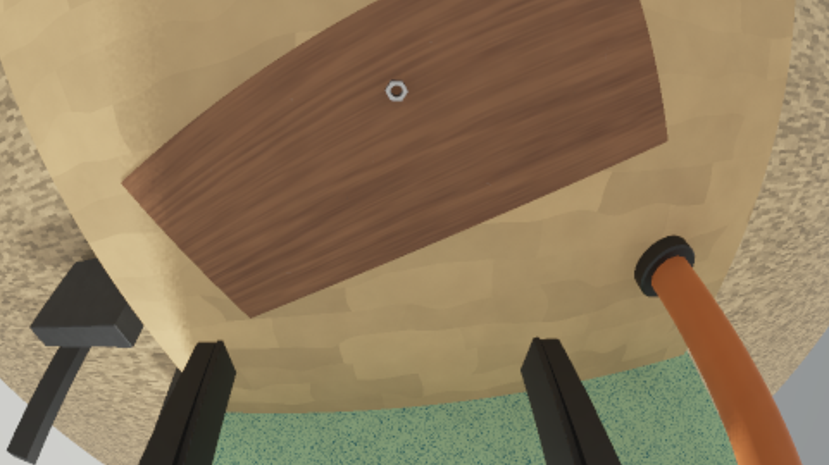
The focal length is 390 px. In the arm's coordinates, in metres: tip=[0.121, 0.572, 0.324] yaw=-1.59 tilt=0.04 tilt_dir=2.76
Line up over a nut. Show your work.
Nut: at (397, 83)
Spot straight below the gripper: (379, 86)
Gap right in the image ≈ 0.014 m
Gap up in the image ≈ 0.005 m
Image right, in the arm's axes = (cos(yaw), sin(yaw)) = (cos(-1.59), sin(-1.59)) = (-0.019, -1.000)
Image up, in the arm's axes = (-sin(yaw), cos(yaw)) = (1.000, -0.019)
Move = gap right × image right + gap up × image up = 0.014 × (-0.019, -1.000) + 0.005 × (1.000, -0.019) = (0.005, -0.014) m
Goal = tip + move = (0.121, 0.572) + (0.005, -0.014) = (0.126, 0.558) m
Length of the move = √(0.005² + (-0.014)²) = 0.015 m
Lined up before moving (within 0.02 m)? 0.015 < 0.02, so yes
